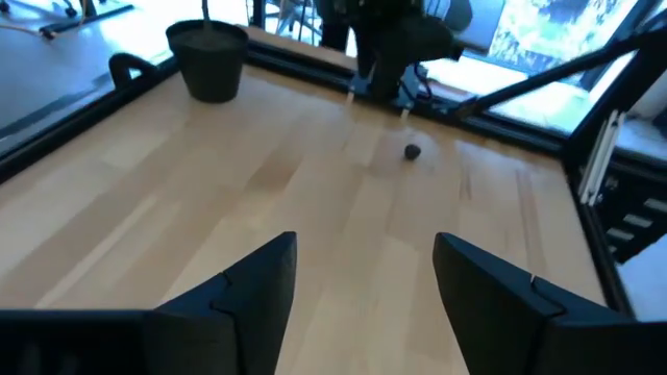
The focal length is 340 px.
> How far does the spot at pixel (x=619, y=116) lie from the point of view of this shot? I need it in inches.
20.9 inches
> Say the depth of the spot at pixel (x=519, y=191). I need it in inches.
21.1 inches
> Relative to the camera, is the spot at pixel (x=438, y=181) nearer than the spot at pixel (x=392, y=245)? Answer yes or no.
no
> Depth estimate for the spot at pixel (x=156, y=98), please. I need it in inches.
21.6 inches
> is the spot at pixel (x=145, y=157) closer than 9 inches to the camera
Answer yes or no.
no
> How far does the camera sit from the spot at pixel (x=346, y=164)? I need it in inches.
20.2 inches
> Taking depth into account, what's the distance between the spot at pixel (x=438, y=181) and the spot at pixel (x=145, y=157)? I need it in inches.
16.5 inches
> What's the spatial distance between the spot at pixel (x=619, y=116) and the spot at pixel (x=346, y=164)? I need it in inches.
17.4 inches
